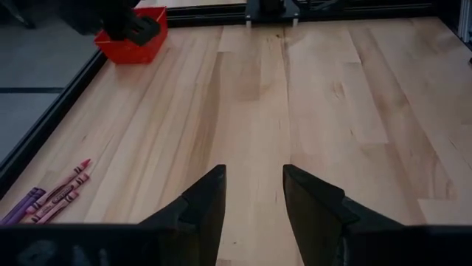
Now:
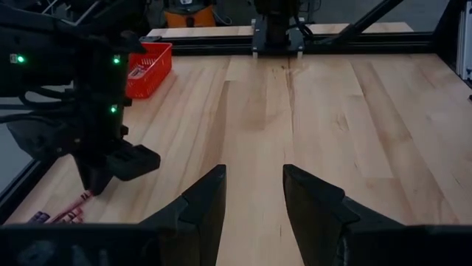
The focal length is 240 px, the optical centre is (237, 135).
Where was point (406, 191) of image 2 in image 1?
[401, 155]
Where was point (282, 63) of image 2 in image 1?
[277, 32]
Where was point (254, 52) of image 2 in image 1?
[248, 21]
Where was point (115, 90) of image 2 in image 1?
moved
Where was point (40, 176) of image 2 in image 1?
[33, 154]
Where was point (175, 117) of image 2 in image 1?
[167, 90]
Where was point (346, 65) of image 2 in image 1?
[343, 32]
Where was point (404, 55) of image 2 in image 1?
[404, 20]
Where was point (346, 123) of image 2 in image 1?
[343, 91]
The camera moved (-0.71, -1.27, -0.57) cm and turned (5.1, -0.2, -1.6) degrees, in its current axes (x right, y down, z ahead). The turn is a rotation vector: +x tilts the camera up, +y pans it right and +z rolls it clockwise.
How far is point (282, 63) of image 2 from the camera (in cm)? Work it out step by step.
Match in image 1: (277, 32)
Lens distortion: small
With the camera's turn undone = (277, 32) rotated by (-5.1, 0.2, 1.6) degrees = (279, 57)
Parallax in y = 57 - 63 = -6 px, too small to triangulate
Depth by eye ≈ 55.6 cm
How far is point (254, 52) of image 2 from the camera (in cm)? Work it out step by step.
Match in image 1: (248, 21)
Lens distortion: small
With the camera's turn undone = (248, 21) rotated by (-5.1, 0.2, 1.6) degrees = (251, 47)
Parallax in y = 47 - 52 = -5 px, too small to triangulate
Depth by eye ≈ 57.1 cm
